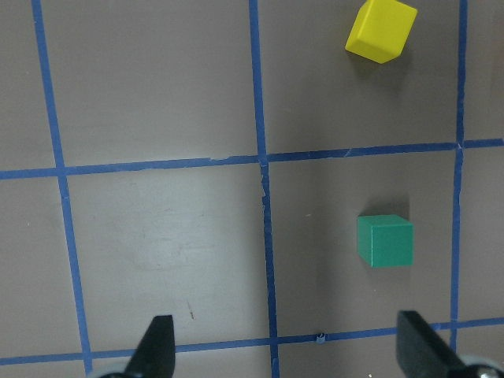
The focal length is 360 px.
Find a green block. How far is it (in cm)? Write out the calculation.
Pixel: (386, 235)
Edge pixels: (358, 241), (413, 241)
Size in pixels = 413 - 358 = 55 px
Real size ~ 6.1 cm
Depth = focal length * real size / size in pixels = 360 * 6.1 / 55 = 39.9 cm
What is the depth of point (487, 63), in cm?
43.1
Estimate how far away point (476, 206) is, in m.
0.46
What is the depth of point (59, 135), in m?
0.42
